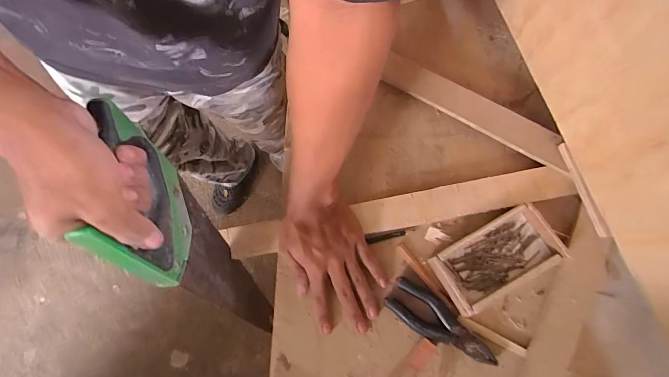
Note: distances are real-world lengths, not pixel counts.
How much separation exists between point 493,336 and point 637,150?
25.9 centimetres

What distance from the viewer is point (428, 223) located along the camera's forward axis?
1.537ft

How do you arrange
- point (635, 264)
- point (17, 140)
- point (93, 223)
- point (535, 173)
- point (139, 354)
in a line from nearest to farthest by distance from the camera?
point (17, 140), point (93, 223), point (635, 264), point (535, 173), point (139, 354)

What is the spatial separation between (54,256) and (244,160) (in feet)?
2.425

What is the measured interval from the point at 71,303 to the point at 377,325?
119.9 centimetres

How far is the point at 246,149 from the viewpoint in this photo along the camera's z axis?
1.181 m

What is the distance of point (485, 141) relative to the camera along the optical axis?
0.496 meters

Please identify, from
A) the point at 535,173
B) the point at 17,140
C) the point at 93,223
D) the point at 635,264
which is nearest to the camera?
the point at 17,140

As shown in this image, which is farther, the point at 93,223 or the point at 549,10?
the point at 549,10

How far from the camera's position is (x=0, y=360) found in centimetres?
112.4

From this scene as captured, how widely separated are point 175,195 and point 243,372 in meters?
0.830

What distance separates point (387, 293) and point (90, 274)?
117.3 centimetres

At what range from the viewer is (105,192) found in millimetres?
242

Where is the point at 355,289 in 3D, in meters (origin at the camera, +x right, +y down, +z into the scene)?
(0.027, 0.129, 0.453)

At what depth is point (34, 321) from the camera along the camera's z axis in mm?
1162

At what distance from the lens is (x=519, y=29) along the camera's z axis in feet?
1.547

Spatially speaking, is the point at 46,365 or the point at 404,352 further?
the point at 46,365

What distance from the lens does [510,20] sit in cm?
48.2

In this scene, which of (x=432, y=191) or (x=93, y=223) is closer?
(x=93, y=223)

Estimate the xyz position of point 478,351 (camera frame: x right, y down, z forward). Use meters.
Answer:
(0.174, 0.196, 0.426)

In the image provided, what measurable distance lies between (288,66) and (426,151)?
26.0 centimetres

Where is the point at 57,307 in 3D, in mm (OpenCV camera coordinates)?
(-922, 396, 1176)

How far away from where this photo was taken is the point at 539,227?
443 mm
